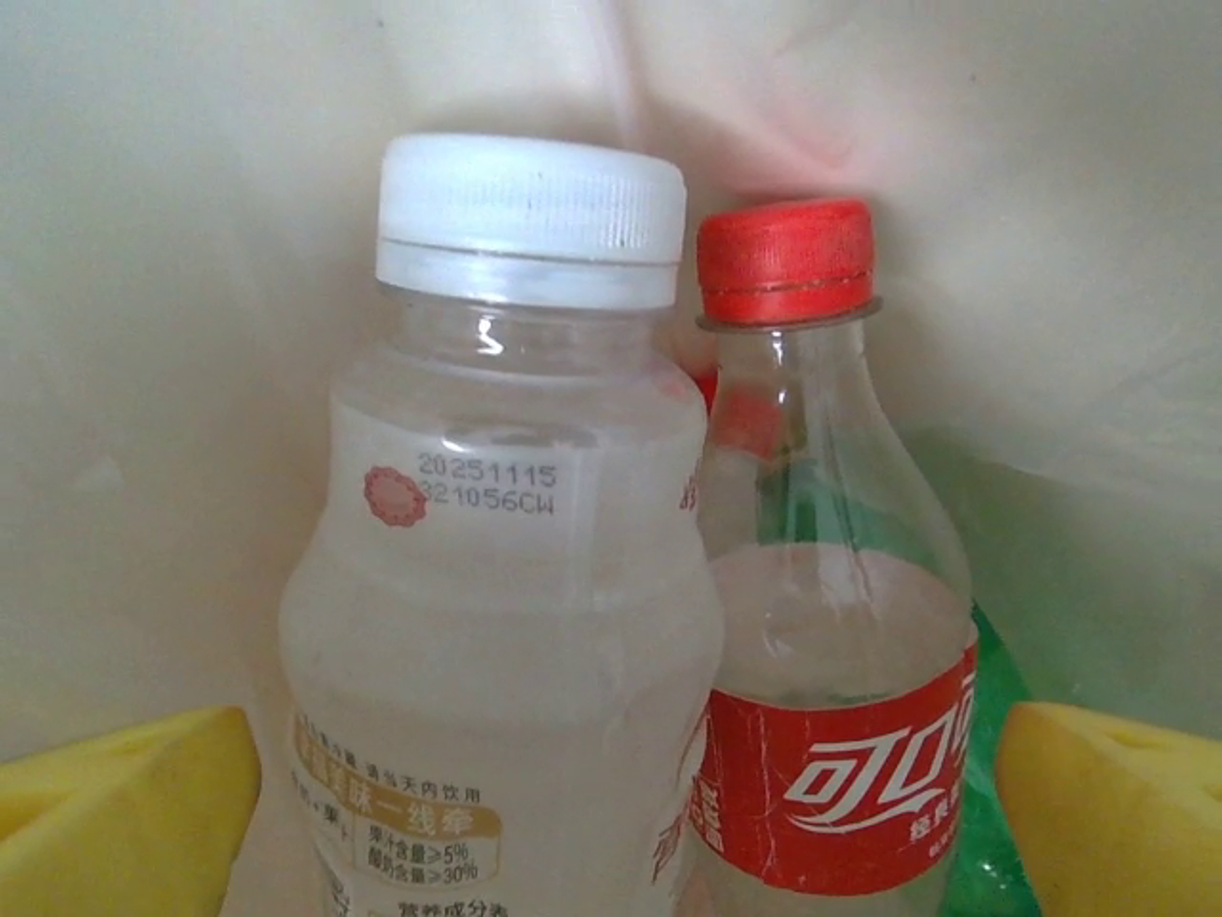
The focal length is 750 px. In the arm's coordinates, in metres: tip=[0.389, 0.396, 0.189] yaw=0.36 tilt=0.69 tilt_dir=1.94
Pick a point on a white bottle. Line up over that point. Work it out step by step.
White bottle: at (503, 610)
Spot straight below the gripper: (625, 735)
Error right in the picture ≈ -0.016 m
Error up in the picture ≈ 0.017 m
Picture right, in the arm's axes = (cos(yaw), sin(yaw)) = (cos(0.36), sin(0.36)) = (0.936, 0.352)
Picture up, in the arm's axes = (-sin(yaw), cos(yaw)) = (-0.352, 0.936)
Move = error right · picture right + error up · picture up = -0.016 · (0.936, 0.352) + 0.017 · (-0.352, 0.936) = (-0.021, 0.010) m
Target = tip + move = (0.389, 0.396) + (-0.021, 0.010) = (0.368, 0.406) m
Distance to move = √((-0.021)² + 0.010²) = 0.023 m
Lined up to begin with (within 0.02 m)? 0.023 ≥ 0.02, so no
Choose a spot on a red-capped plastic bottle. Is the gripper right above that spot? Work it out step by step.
Red-capped plastic bottle: at (825, 803)
Spot straight below the gripper: (625, 735)
Error right in the picture ≈ 0.035 m
Error up in the picture ≈ -0.017 m
Picture right, in the arm's axes = (cos(yaw), sin(yaw)) = (cos(0.36), sin(0.36)) = (0.936, 0.352)
Picture up, in the arm's axes = (-sin(yaw), cos(yaw)) = (-0.352, 0.936)
Move = error right · picture right + error up · picture up = 0.035 · (0.936, 0.352) + (-0.017) · (-0.352, 0.936) = (0.039, -0.004) m
Target = tip + move = (0.389, 0.396) + (0.039, -0.004) = (0.428, 0.392) m
Distance to move = √(0.039² + (-0.004)²) = 0.039 m
Lined up (within 0.02 m)? 0.039 ≥ 0.02, so no
